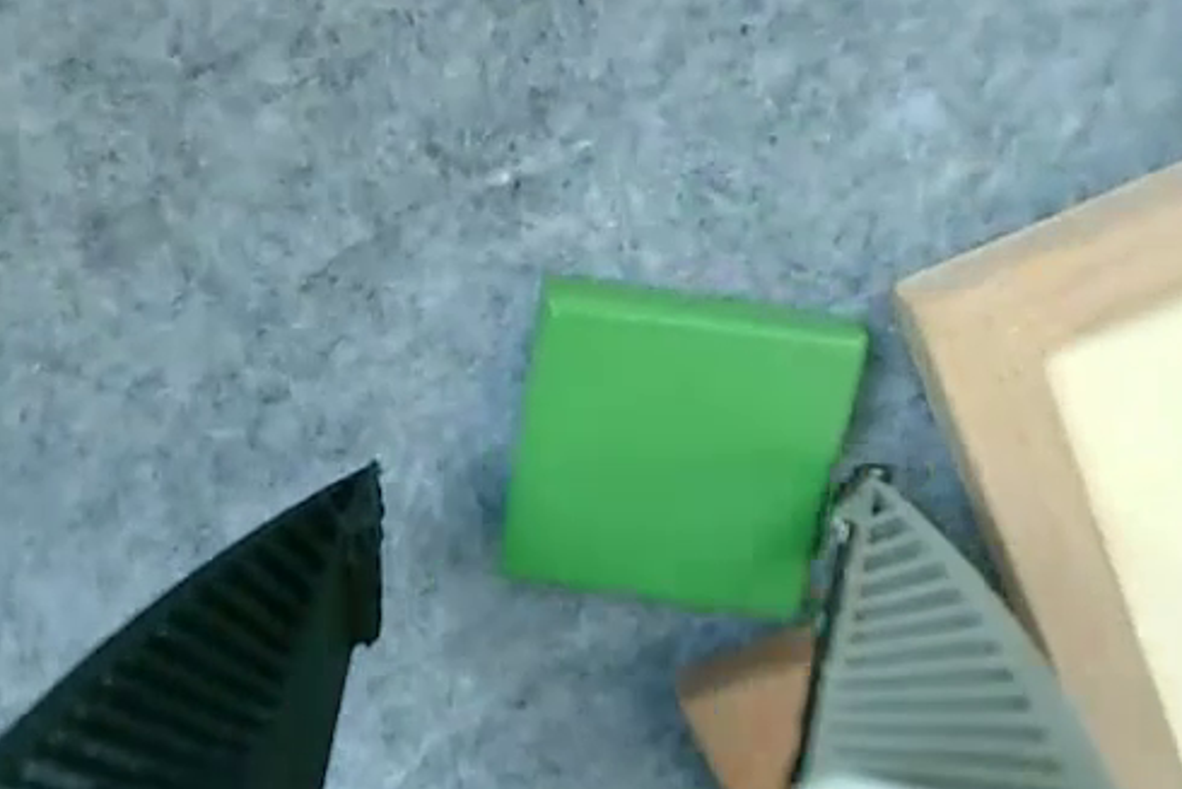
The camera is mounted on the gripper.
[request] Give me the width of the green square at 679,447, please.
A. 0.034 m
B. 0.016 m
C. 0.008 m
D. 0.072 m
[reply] A.
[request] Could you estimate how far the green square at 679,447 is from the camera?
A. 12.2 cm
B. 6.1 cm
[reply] A.
